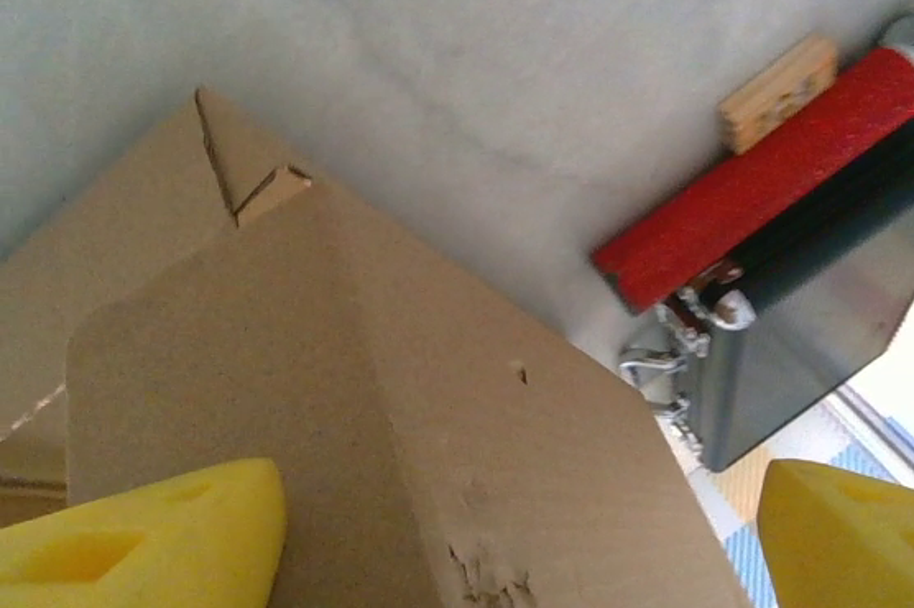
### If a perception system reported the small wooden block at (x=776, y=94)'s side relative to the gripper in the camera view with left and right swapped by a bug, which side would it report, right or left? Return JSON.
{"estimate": "left"}

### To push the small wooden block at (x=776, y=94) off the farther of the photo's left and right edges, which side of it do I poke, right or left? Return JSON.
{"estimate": "right"}

